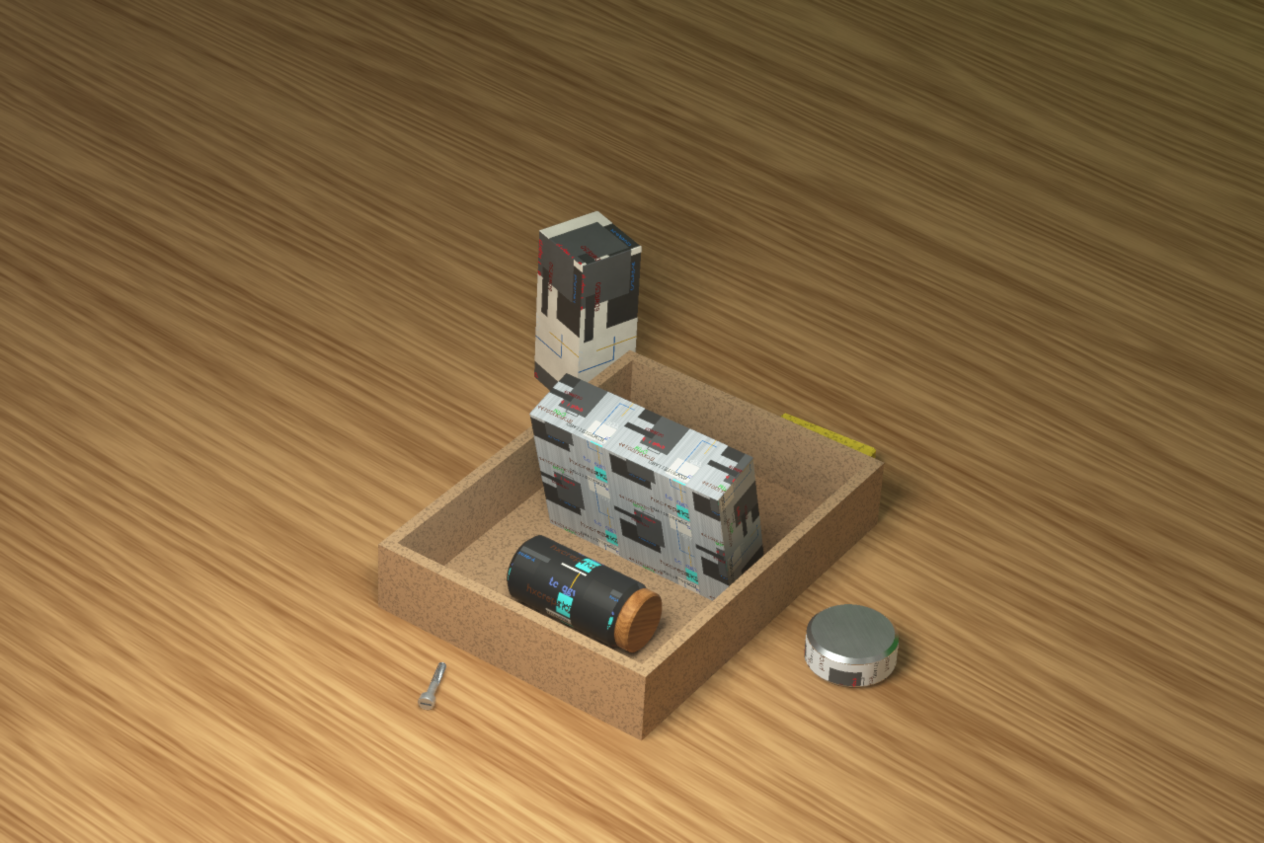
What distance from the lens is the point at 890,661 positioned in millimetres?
2910

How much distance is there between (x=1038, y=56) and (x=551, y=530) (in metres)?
1.12

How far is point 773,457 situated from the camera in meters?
3.13

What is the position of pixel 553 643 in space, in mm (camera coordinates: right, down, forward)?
(-70, 198, 2847)

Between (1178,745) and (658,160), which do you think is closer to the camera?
(1178,745)

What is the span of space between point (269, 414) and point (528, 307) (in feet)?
1.08

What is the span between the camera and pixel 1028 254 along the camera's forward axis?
351.3cm

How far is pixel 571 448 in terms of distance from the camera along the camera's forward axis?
2962 mm

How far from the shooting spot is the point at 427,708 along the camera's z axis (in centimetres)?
285.7

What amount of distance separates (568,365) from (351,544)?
1.036 feet

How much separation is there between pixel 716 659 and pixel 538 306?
1.610 ft

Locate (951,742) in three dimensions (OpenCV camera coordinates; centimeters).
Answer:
(28.6, 28.8, 285.6)

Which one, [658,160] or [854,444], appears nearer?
[854,444]

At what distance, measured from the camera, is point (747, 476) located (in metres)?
2.90

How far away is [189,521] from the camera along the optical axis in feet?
10.05

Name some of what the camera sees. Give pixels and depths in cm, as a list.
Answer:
- can (851,646): 290.4 cm
- bolt (429,696): 285.2 cm

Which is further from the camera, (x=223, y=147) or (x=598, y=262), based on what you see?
(x=223, y=147)

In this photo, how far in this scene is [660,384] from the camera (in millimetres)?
3178
